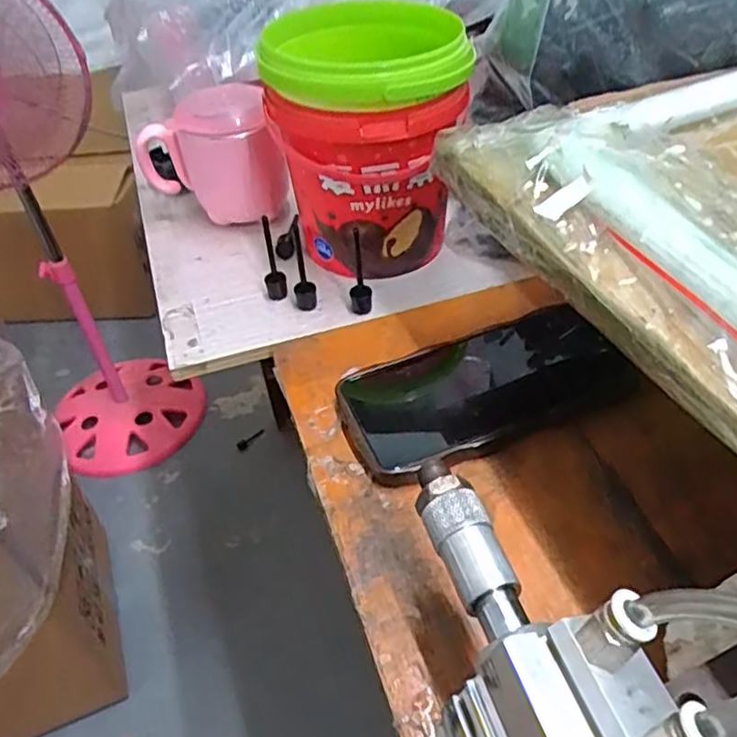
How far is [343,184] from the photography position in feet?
1.395

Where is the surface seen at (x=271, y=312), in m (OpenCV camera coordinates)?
(-0.066, -0.038, 0.463)

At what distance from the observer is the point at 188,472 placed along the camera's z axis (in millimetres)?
1267

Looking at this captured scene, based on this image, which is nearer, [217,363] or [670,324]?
[670,324]

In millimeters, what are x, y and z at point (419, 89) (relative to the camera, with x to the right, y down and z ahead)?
(30, -162, 384)

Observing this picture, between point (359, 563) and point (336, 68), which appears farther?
point (336, 68)

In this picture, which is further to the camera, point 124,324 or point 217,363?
point 124,324

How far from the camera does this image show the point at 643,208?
253mm

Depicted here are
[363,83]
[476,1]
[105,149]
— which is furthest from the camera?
[105,149]

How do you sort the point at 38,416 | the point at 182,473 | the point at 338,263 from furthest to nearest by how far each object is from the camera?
the point at 182,473, the point at 38,416, the point at 338,263

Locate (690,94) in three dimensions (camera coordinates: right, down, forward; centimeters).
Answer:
(16.2, -13.8, 32.6)

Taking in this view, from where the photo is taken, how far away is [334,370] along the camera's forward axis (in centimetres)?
41.1

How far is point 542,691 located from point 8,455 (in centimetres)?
73.7

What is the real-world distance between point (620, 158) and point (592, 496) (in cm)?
16.3

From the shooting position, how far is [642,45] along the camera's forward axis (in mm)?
386

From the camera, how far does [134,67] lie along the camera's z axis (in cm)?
66.4

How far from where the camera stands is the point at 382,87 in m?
0.371

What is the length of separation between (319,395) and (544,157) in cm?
18.6

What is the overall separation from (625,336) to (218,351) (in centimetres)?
27.4

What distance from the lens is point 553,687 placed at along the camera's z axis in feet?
0.627

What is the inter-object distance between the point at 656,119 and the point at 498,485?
0.640 ft

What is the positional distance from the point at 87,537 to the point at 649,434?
91.4 cm

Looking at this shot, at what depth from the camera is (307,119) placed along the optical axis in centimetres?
40.3
